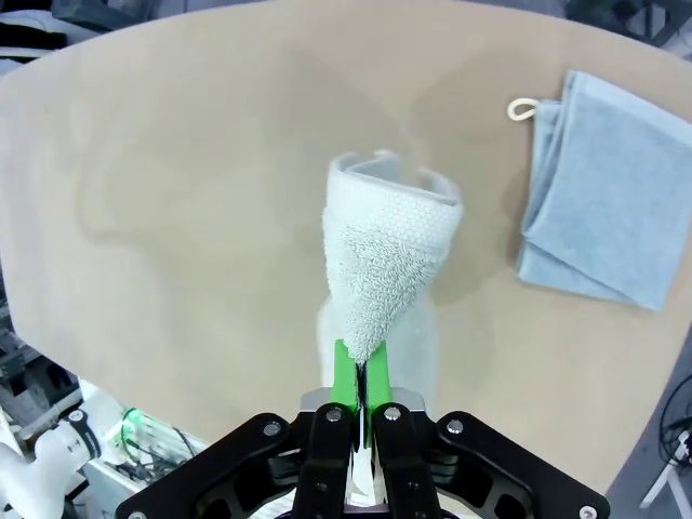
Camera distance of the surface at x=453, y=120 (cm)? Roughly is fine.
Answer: Somewhere near 34 centimeters.
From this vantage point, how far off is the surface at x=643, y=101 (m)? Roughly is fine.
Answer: I'd estimate 0.26 meters.
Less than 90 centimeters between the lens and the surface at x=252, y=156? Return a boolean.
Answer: True
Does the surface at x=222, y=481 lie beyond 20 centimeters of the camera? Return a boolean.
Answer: False
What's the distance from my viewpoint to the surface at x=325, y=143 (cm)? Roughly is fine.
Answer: Maybe 38 centimeters.
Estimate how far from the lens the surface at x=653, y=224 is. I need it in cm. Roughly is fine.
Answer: About 28 centimeters.
